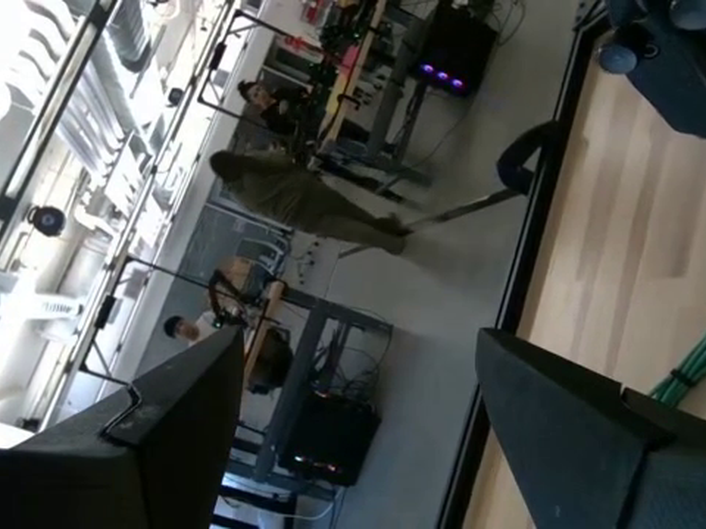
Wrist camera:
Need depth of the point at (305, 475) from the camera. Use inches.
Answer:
It's roughly 116.6in from the lens.
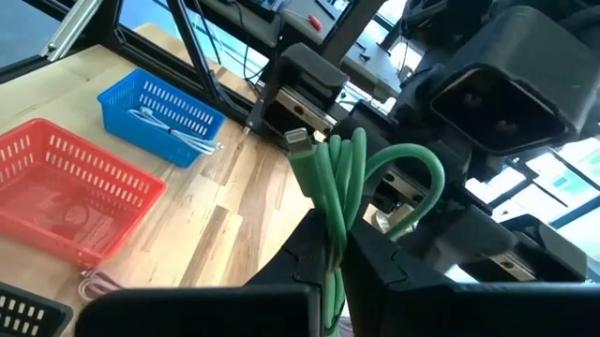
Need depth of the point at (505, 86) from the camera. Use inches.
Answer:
It's roughly 4.6in from the lens.
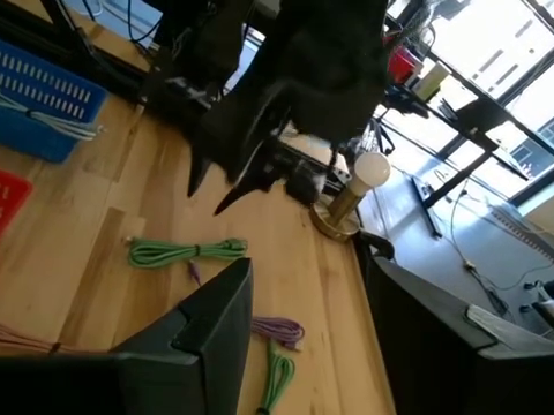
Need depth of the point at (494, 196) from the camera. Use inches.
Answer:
It's roughly 185.2in from the lens.
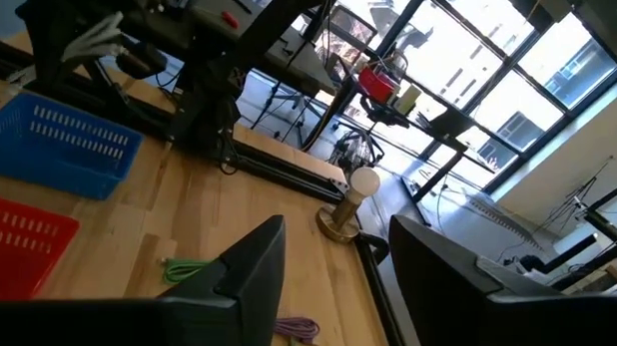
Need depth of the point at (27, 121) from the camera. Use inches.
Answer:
It's roughly 17.4in from the lens.
